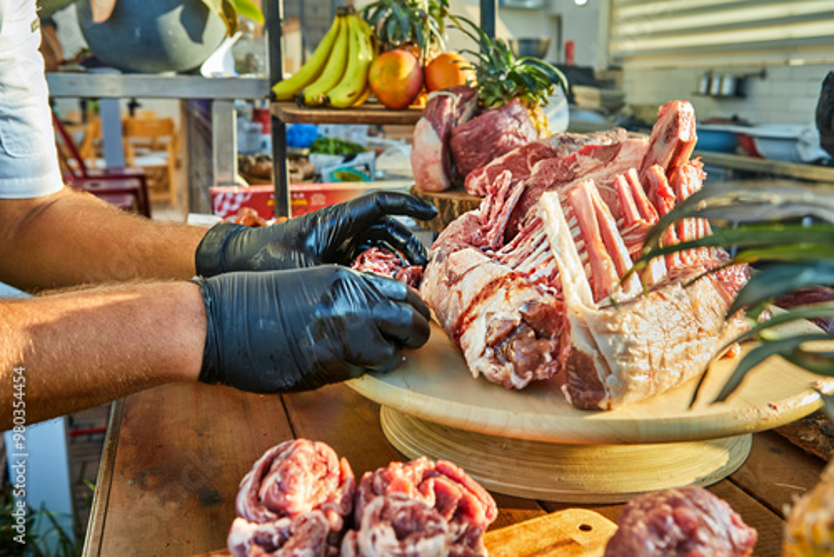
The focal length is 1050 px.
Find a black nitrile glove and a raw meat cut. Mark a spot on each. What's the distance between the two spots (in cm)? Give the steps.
Black nitrile glove: pixel (317, 237), depth: about 98.1 cm
Raw meat cut: pixel (581, 265), depth: about 80.6 cm
Gap across the image: about 22.1 cm
Depth gap = 98.1 - 80.6 = 17.5 cm
Total distance = sqrt(gap across the image^2 + depth gap^2) = sqrt(22.1^2 + 17.5^2) = 28.2 cm
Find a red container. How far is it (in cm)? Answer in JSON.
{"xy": [297, 197], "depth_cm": 150.6}
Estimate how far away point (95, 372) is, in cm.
80.1
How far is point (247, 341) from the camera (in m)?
0.812
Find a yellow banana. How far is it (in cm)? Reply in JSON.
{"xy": [354, 65], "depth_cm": 152.8}
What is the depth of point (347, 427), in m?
0.891
